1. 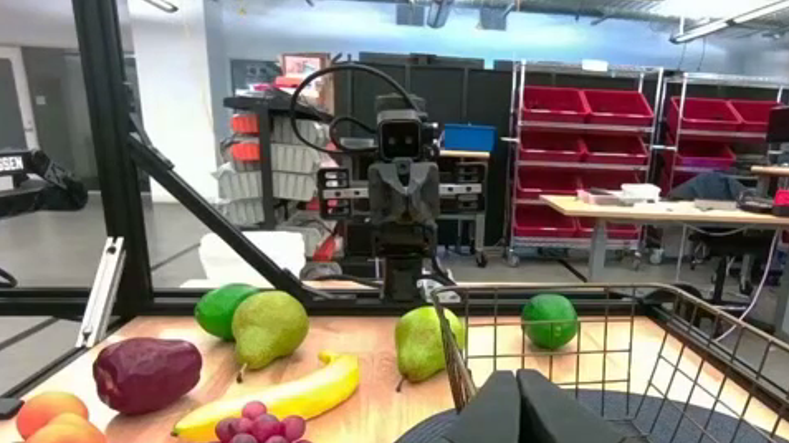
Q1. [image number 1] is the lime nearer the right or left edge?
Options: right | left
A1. left

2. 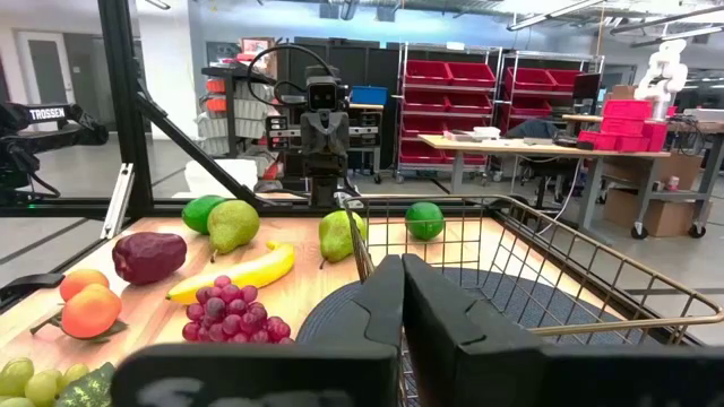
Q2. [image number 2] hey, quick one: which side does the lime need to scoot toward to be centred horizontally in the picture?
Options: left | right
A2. right

